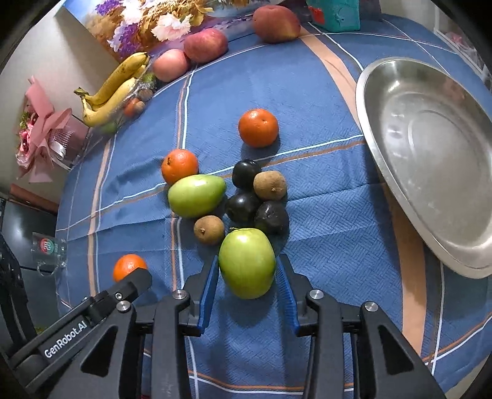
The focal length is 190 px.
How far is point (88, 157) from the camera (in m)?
0.379
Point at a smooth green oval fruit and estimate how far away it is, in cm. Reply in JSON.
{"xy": [193, 195], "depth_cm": 15.2}
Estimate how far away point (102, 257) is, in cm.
23.5
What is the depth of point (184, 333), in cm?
6.3
